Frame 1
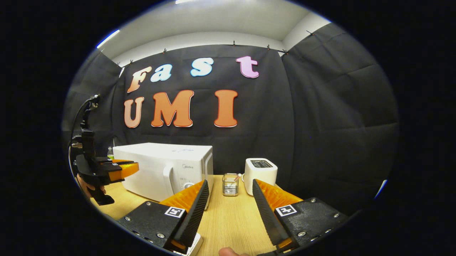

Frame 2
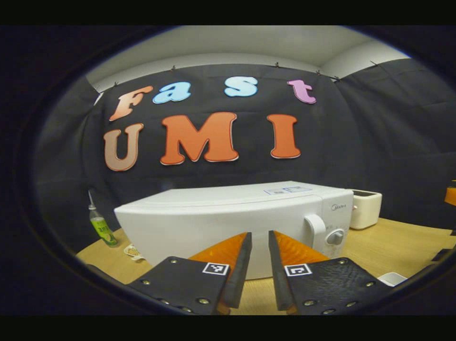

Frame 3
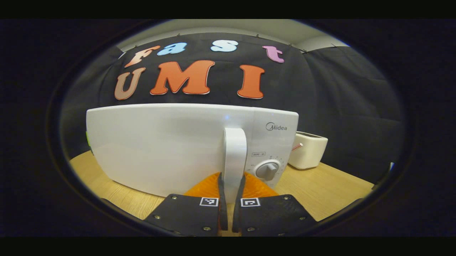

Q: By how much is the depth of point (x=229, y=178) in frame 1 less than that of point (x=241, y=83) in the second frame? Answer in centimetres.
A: 29.4 centimetres
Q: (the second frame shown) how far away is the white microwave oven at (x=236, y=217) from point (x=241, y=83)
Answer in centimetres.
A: around 90.4 centimetres
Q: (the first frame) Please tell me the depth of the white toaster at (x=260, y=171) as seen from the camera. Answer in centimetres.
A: around 40.4 centimetres
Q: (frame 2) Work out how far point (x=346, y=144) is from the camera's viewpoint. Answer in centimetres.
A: around 75.3 centimetres
